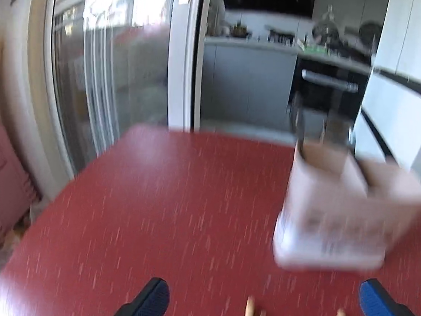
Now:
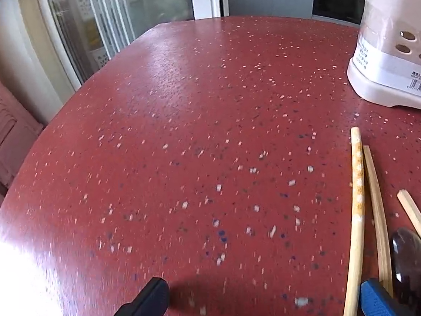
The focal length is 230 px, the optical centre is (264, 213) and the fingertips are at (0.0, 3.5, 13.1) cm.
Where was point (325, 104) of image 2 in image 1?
[244, 273]
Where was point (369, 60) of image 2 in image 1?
[285, 235]
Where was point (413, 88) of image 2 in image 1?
[323, 253]
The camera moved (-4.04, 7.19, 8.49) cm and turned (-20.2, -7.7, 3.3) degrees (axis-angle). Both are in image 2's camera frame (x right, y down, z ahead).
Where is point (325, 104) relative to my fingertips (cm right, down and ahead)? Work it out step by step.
Match in image 1: (244, 273)
Lens distortion: too large to triangulate
Depth by eye ≈ 18.2 cm
Right of the camera ≈ 5.4 cm
Down from the camera ≈ -9.7 cm
Offset = (right, down, depth) - fingertips = (5.4, -9.7, 18.2) - (0.0, 3.5, 13.1) = (5.4, -13.2, 5.1) cm
Would the fingertips close on that exact spot? no
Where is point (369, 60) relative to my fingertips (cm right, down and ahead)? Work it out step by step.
Match in image 1: (285, 235)
Lens distortion: too large to triangulate
Depth by eye ≈ 16.1 cm
Right of the camera ≈ 9.7 cm
Down from the camera ≈ -14.2 cm
Offset = (right, down, depth) - fingertips = (9.7, -14.2, 16.1) - (0.0, 3.5, 13.1) = (9.7, -17.7, 3.0) cm
Would the fingertips close on that exact spot? no
